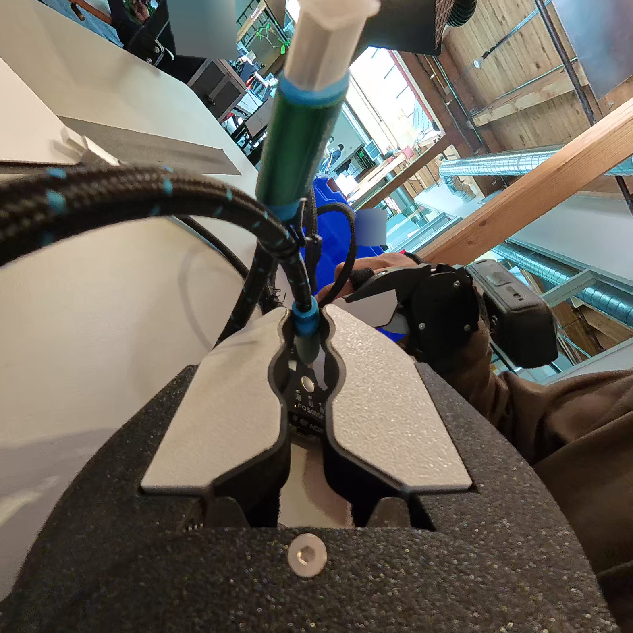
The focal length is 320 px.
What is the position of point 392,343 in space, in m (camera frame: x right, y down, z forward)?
(0.024, 0.009, 0.104)

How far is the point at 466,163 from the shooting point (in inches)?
193.25

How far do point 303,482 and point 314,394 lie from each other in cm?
6.2

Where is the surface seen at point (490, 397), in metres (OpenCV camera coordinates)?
(0.206, 0.097, 0.382)

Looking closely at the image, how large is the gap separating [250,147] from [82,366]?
14.014ft

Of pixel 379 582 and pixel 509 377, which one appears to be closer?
pixel 379 582

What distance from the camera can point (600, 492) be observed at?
291 millimetres

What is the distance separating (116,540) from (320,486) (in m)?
0.190

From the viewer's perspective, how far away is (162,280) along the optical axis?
0.707 feet

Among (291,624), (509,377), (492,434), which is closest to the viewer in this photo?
(291,624)

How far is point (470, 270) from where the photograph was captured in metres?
0.274

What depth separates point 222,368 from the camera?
9.2 cm

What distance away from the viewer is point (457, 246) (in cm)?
176.4

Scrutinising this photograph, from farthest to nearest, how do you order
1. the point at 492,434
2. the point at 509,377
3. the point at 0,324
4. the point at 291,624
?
the point at 509,377 → the point at 0,324 → the point at 492,434 → the point at 291,624

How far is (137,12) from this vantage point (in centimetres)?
198.4

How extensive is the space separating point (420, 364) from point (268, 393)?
45mm

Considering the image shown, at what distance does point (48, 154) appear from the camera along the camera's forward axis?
19.5 cm

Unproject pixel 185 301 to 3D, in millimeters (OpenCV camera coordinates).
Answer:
(-90, -10, 222)

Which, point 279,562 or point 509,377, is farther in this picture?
point 509,377

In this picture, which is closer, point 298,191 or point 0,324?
point 298,191

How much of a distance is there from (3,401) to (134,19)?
2.632m

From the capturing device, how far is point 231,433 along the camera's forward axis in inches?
2.84

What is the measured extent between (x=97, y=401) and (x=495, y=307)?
0.746 ft
